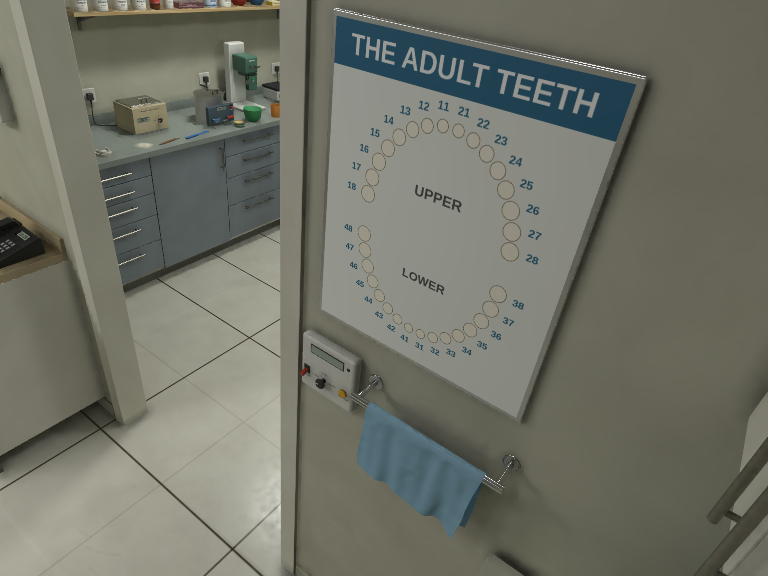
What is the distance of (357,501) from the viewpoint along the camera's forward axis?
4.986ft

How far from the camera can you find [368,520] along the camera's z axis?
152.7 cm

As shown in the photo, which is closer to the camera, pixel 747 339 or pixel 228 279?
pixel 747 339

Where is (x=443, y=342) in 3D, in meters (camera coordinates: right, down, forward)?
(0.118, 0.109, 1.051)

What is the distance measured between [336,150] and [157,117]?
262.2 cm

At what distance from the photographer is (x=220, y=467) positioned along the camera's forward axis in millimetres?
2339

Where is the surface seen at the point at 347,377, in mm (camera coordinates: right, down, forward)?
(-87, 213, 1258)

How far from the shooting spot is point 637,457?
0.91m

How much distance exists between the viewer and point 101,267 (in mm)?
2027

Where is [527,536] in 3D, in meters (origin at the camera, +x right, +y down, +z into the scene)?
(0.314, 0.544, 1.156)

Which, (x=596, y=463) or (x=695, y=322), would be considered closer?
(x=695, y=322)

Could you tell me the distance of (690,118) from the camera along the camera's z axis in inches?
26.18

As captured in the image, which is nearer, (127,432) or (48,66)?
(48,66)

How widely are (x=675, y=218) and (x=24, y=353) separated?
7.503ft

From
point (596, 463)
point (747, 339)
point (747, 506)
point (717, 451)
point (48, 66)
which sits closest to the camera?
point (747, 506)

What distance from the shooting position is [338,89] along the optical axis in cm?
95.2

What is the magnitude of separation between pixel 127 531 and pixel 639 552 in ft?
6.17

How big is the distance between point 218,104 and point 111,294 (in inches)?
68.04

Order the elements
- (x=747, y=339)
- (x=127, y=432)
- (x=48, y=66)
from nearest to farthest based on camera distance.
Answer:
1. (x=747, y=339)
2. (x=48, y=66)
3. (x=127, y=432)

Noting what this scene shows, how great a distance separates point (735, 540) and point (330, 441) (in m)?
1.13

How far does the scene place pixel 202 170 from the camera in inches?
130.58

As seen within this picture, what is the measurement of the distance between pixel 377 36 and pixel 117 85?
2.97 m

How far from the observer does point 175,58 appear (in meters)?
3.45
